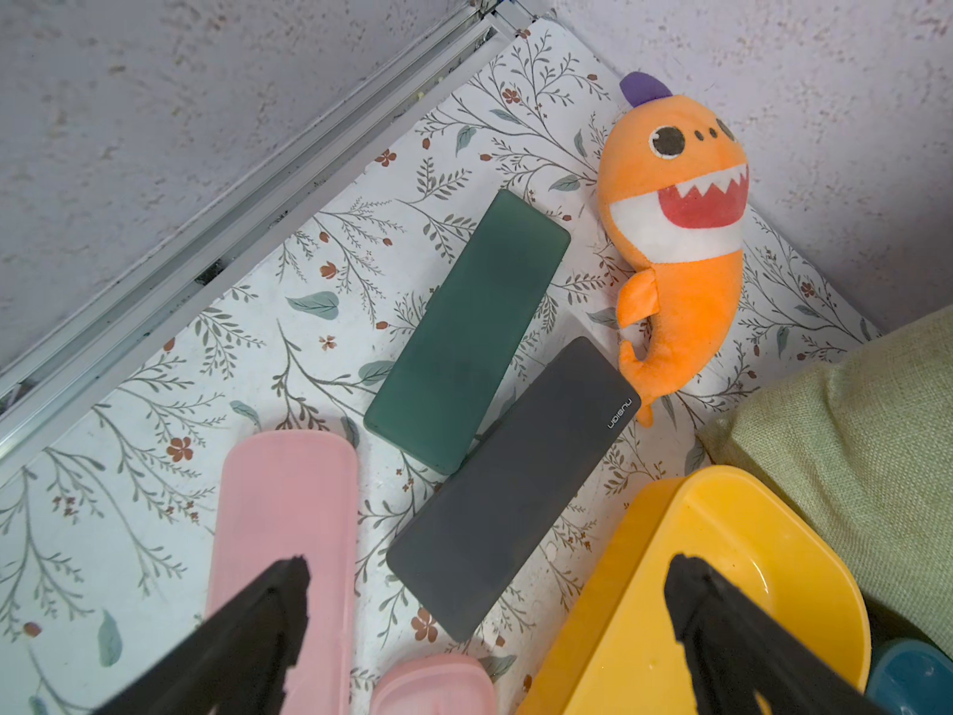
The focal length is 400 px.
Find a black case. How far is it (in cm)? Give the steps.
Location: (457, 555)
Edge pixels: (420, 602), (617, 372)
Size in the image = √((617 - 420)² + (602 - 372)²) = 303 px
True size ≈ 19.0 cm
Distance = focal length × true size / size in the image = 400 × 19.0 / 303 = 25.1 cm
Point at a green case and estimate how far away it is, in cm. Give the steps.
Location: (426, 413)
Edge pixels: (405, 451), (540, 213)
Size in the image = √((540 - 405)² + (451 - 213)²) = 274 px
True size ≈ 18.8 cm
Distance = focal length × true size / size in the image = 400 × 18.8 / 274 = 27.4 cm
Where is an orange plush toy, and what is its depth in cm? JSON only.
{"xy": [676, 170], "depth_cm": 26.6}
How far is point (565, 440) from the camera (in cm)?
27.3
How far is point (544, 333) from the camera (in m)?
0.312
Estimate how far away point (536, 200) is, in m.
0.337
